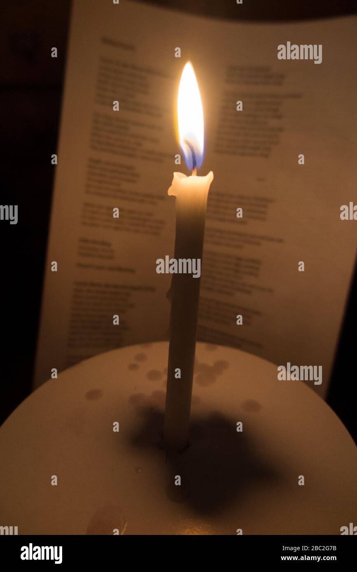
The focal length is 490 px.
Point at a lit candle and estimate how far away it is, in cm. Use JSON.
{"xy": [192, 253], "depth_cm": 17.5}
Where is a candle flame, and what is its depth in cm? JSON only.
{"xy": [190, 119], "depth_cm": 18.7}
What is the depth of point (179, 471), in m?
0.189
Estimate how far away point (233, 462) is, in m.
0.194
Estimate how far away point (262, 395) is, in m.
0.231
